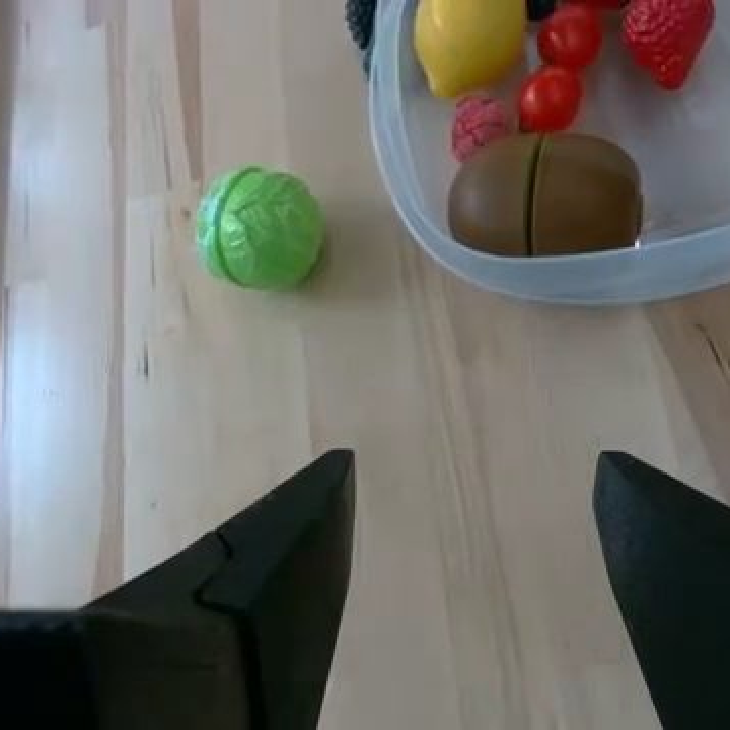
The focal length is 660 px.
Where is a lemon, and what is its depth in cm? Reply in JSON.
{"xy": [467, 41], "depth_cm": 24.1}
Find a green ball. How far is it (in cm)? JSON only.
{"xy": [262, 226], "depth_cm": 24.7}
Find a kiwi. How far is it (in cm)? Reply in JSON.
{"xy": [546, 197], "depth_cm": 20.8}
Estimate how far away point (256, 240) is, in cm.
24.7
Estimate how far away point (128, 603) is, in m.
0.06
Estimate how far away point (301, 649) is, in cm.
7.4
